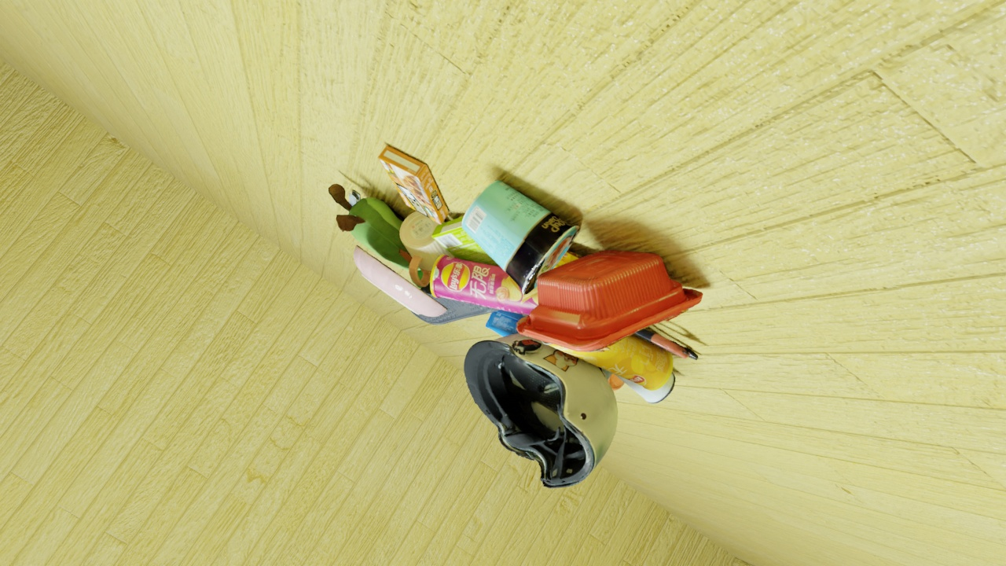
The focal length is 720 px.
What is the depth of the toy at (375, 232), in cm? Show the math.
Edges: (329, 186), (407, 269)
True size ≈ 21.3 cm
Size in the image = √((407 - 329)² + (269 - 186)²) = 114 px
Depth = focal length × true size / size in the image = 720 × 21.3 / 114 = 134.5 cm
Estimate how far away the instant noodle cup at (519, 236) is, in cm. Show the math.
Edges: (481, 192), (555, 266)
True size ≈ 13.2 cm
Size in the image = √((555 - 481)² + (266 - 192)²) = 105 px
Depth = focal length × true size / size in the image = 720 × 13.2 / 105 = 90.5 cm
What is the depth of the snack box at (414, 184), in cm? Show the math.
Edges: (392, 146), (438, 223)
True size ≈ 13.7 cm
Size in the image = √((438 - 392)² + (223 - 146)²) = 90 px
Depth = focal length × true size / size in the image = 720 × 13.7 / 90 = 109.6 cm
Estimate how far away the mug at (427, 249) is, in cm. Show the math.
Edges: (409, 213), (428, 284)
True size ≈ 12.6 cm
Size in the image = √((428 - 409)² + (284 - 213)²) = 73 px
Depth = focal length × true size / size in the image = 720 × 12.6 / 73 = 124.3 cm
